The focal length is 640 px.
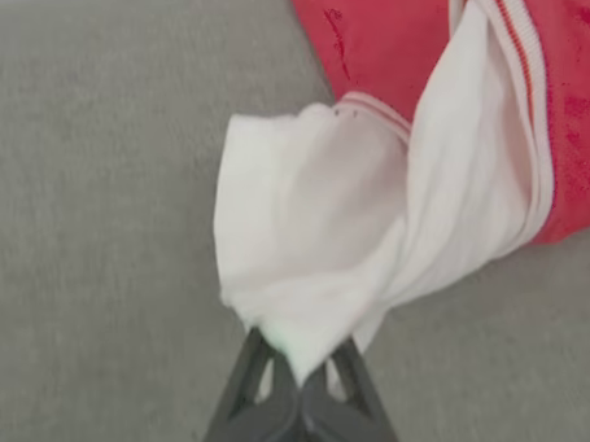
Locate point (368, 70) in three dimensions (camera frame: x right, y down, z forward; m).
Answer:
(0.029, -0.058, 0.245)

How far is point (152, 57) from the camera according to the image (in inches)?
10.19

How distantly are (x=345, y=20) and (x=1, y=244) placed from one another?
0.517 ft

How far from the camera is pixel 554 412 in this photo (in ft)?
0.62

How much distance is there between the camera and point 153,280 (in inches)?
8.23

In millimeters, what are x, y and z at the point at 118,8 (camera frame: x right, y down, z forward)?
(-76, -92, 275)

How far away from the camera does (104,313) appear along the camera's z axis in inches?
8.05

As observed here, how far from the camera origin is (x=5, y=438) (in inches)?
7.37

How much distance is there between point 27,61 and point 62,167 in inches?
2.34

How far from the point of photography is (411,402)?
0.19 metres

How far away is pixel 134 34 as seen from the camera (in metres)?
0.27

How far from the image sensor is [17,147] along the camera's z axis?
0.24 m

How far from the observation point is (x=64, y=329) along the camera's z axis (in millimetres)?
202

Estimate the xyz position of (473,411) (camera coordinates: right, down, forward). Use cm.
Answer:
(5.3, 5.7, 18.8)

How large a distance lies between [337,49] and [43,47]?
0.12m
